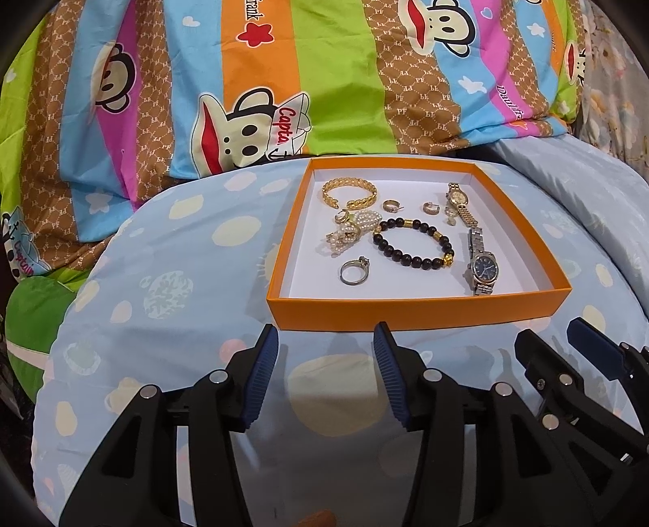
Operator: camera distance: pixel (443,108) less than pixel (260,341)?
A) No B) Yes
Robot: A
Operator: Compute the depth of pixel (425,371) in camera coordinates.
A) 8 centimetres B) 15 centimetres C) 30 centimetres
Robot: A
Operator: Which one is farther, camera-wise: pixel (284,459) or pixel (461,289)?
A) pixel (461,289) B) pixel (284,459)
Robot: A
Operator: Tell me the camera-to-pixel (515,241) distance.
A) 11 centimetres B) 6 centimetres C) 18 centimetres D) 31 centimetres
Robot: C
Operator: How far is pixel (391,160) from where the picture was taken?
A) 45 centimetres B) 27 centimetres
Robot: B
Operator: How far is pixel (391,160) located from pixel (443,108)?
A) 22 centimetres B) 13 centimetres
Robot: A
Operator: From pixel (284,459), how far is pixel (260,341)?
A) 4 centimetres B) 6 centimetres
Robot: B
